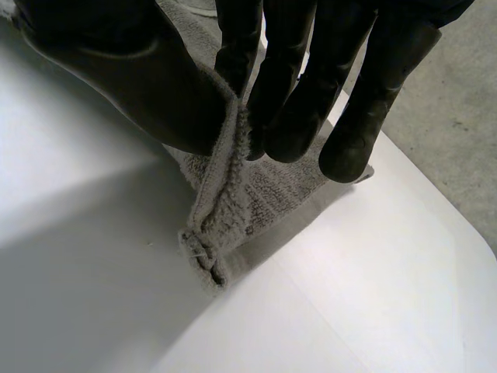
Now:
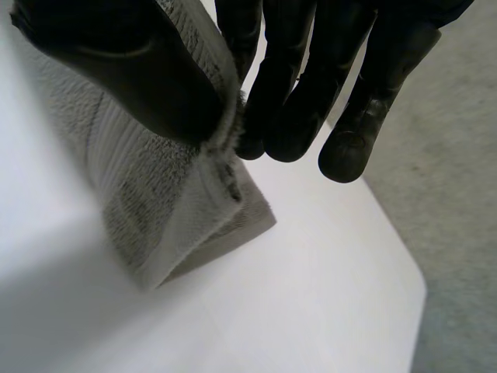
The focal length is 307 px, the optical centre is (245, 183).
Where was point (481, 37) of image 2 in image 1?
out of view
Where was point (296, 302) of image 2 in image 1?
[403, 288]
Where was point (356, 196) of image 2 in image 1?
[401, 164]
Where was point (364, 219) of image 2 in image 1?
[418, 187]
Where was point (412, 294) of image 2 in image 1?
[487, 261]
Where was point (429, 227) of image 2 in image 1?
[484, 185]
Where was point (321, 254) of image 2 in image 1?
[401, 228]
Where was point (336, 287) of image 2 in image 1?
[428, 263]
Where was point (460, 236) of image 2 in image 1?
out of view
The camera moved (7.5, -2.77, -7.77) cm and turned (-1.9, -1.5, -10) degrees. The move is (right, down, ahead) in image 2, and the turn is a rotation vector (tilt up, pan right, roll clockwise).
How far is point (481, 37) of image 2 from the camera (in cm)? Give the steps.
Same point in image 1: out of view, so can't triangulate
Depth ≈ 53.1 cm
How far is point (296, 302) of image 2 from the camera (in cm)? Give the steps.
Same point in image 1: (403, 288)
Lens distortion: small
Corrected for the turn = (403, 288) rotated by (1.9, 1.5, 10) degrees = (391, 305)
Shift in x = 391 − 296 = 95 px
Pixels from centre = 391 − 245 = 146 px
Depth = (focal length × move right − pixels from centre × move ahead) ÷ shift = (307 × 7.5 − 146 × (-7.77)) ÷ 95 = (2302.5 − (-1134.42)) ÷ 95 = 3436.92 ÷ 95 = 36.2 cm
